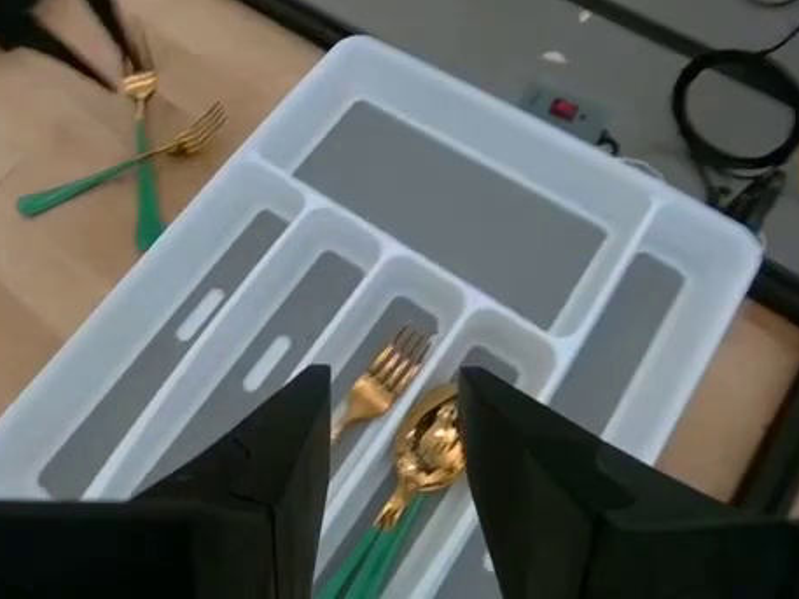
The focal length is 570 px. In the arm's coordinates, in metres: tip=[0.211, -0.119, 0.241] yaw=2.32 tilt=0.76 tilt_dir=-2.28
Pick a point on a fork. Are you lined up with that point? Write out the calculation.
Fork: at (382, 383)
Going straight down, the gripper lands at: (407, 476)
Offset right in the image ≈ -0.014 m
Offset up in the image ≈ 0.055 m
Image right, in the arm's axes = (cos(yaw), sin(yaw)) = (cos(2.32), sin(2.32)) = (-0.681, 0.732)
Image up, in the arm's axes = (-sin(yaw), cos(yaw)) = (-0.732, -0.681)
Move = offset right × image right + offset up × image up = -0.014 × (-0.681, 0.732) + 0.055 × (-0.732, -0.681) = (-0.031, -0.048) m
Goal = tip + move = (0.211, -0.119) + (-0.031, -0.048) = (0.180, -0.167) m
Length of the move = √((-0.031)² + (-0.048)²) = 0.057 m
Lined up (within 0.02 m)? 0.057 ≥ 0.02, so no
